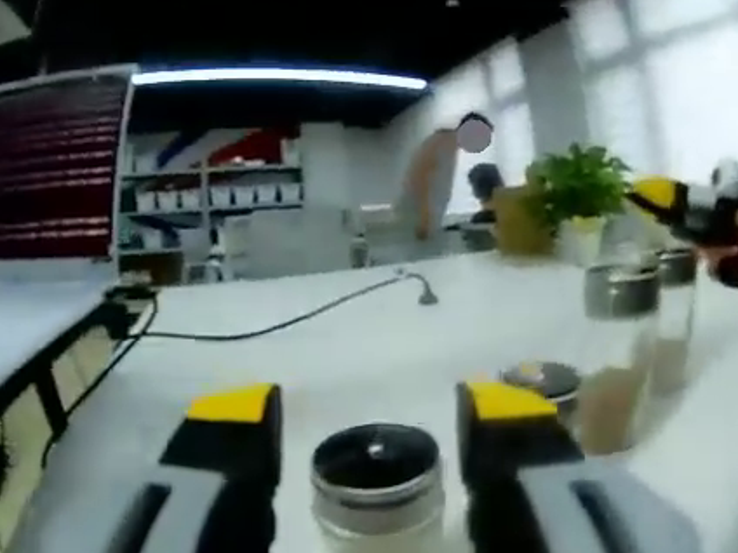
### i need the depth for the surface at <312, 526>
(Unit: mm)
168 mm

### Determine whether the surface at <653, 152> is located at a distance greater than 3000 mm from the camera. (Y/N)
N

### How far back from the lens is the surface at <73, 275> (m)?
0.265 m

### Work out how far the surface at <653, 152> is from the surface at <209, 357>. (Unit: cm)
285.0 cm

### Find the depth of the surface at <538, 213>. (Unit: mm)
1089 mm

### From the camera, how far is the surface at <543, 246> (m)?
1.159 m

